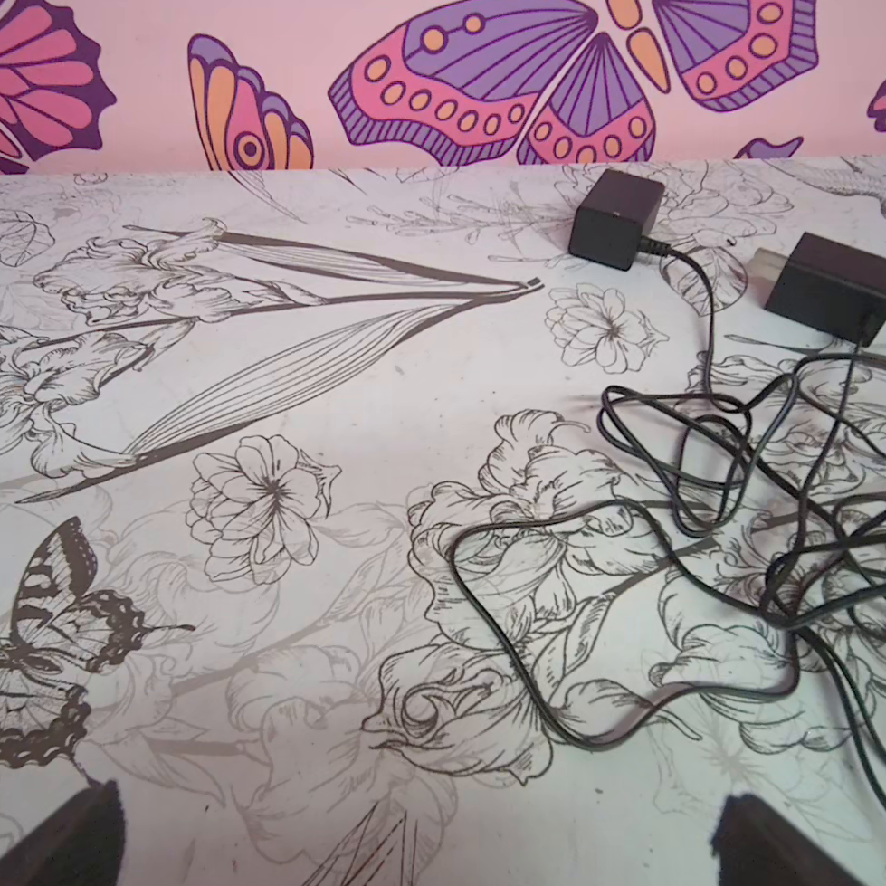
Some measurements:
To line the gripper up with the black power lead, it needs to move 10.7 cm to the right.
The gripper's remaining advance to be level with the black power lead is 13.5 cm.
